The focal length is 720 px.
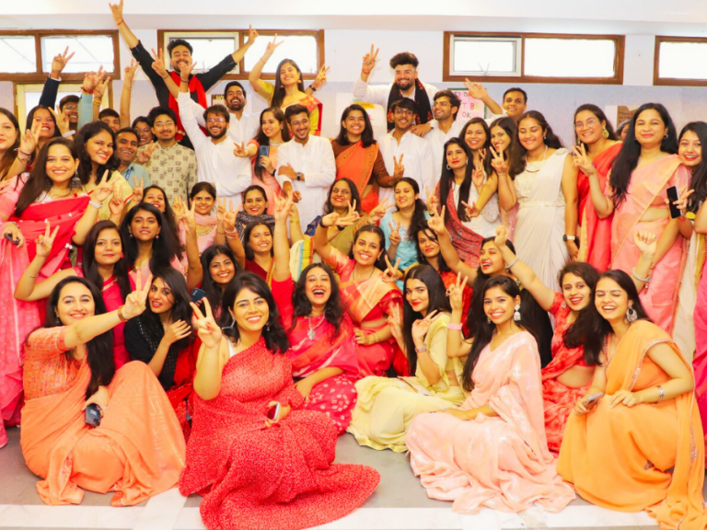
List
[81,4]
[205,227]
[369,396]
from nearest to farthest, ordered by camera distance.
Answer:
[369,396]
[205,227]
[81,4]

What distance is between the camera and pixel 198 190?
445 cm

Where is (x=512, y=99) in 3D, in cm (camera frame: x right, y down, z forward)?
(113, -117, 510)

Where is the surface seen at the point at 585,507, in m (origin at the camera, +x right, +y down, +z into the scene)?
(0.95, 0.99, 2.94)

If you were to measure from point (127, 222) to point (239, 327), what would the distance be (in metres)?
1.07

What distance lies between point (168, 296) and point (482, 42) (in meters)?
3.78

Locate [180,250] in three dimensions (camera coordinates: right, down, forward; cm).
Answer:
(-96, -8, 403)

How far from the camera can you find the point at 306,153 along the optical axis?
4.91 meters

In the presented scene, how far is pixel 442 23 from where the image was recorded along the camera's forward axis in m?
5.71

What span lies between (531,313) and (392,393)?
86 cm

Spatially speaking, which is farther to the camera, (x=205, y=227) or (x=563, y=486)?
(x=205, y=227)

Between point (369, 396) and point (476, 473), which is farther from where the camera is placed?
point (369, 396)

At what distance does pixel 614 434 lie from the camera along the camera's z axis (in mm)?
2975

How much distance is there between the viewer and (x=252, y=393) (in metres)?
3.16

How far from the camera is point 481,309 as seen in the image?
3.52 meters

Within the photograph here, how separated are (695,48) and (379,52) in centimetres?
277

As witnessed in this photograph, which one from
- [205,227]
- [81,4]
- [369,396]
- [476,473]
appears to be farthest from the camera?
[81,4]

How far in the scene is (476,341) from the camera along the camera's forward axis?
351cm

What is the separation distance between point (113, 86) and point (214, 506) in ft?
14.3

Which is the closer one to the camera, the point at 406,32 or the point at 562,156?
the point at 562,156

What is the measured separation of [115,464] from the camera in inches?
121

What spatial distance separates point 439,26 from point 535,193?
7.12ft

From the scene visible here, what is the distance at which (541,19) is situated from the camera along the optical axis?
5633 mm
